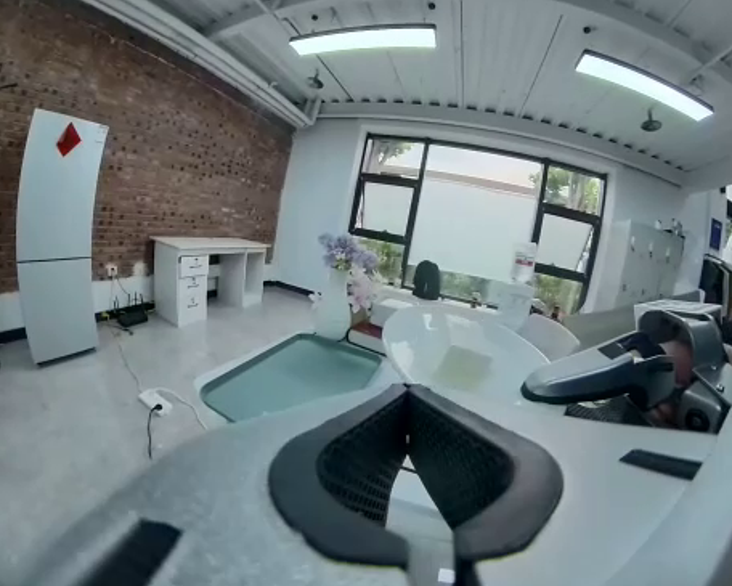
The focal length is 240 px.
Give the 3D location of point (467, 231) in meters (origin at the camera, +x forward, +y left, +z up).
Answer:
(2.999, -1.362, 0.816)

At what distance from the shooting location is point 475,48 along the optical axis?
1359 mm

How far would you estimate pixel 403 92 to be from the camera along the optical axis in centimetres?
240.2

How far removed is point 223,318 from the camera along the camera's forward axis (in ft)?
7.949

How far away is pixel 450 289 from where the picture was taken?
3199 millimetres

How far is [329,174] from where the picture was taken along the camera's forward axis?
3.293m

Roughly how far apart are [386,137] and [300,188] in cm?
149.3

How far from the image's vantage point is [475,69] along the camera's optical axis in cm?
163.2

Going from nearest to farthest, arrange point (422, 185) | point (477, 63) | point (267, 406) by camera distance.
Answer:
point (267, 406), point (477, 63), point (422, 185)

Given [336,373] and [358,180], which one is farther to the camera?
[358,180]

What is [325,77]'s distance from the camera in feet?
7.743

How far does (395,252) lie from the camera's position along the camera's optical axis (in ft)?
11.187

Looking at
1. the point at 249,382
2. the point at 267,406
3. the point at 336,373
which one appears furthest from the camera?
the point at 336,373

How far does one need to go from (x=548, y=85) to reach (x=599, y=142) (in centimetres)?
126.0

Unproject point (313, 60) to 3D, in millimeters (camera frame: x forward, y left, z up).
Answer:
(2012, 687, 2542)

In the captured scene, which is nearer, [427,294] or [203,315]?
[203,315]

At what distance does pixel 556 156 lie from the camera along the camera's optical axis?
2.286 metres

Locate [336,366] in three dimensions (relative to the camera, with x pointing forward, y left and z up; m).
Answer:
(0.566, 0.071, -0.172)

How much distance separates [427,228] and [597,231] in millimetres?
2437

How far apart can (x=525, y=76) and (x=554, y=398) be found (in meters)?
2.858

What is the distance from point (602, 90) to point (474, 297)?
2.831 meters

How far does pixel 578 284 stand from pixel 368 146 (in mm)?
3710

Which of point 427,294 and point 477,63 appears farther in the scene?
point 427,294
